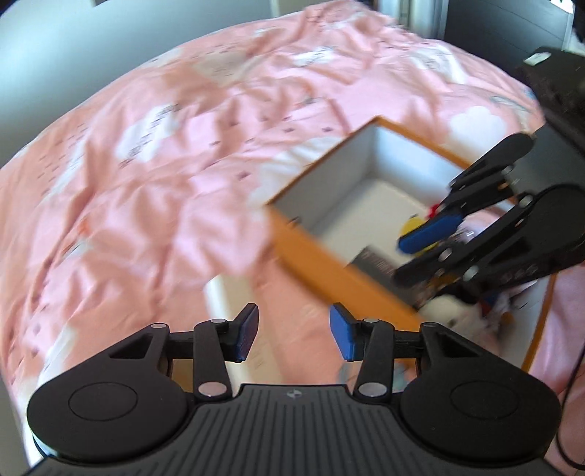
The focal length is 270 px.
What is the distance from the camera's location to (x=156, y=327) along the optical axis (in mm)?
88

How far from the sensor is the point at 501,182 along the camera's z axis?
147 mm

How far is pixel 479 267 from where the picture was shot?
12.5cm

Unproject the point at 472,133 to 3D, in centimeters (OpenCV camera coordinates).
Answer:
(28.5, -17.8, 33.9)

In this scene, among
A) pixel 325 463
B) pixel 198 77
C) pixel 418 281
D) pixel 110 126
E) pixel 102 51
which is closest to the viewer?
pixel 325 463

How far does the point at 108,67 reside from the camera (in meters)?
1.112

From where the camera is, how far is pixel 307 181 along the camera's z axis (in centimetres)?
29.2

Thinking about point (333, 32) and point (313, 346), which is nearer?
point (313, 346)

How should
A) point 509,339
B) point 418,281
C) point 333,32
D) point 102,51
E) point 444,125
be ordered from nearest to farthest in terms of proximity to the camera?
point 418,281
point 509,339
point 444,125
point 333,32
point 102,51

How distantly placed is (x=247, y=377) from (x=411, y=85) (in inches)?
20.95

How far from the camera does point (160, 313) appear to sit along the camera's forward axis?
30.4 centimetres

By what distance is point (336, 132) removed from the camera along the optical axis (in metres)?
0.456

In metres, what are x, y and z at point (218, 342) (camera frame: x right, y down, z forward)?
(-0.025, 0.032, 0.084)

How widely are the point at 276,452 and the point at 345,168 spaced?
0.342 m

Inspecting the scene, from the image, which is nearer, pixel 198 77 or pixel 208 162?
pixel 208 162

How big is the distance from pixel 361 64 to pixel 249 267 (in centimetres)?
62.5

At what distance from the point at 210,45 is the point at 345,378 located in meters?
1.031

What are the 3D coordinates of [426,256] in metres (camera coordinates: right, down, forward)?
(0.089, 0.007, 0.167)

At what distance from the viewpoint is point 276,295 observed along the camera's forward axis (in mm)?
321

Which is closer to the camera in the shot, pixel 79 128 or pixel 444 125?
pixel 444 125

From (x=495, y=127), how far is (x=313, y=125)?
319 mm

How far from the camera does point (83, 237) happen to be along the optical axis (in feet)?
1.175

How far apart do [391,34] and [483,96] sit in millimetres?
643
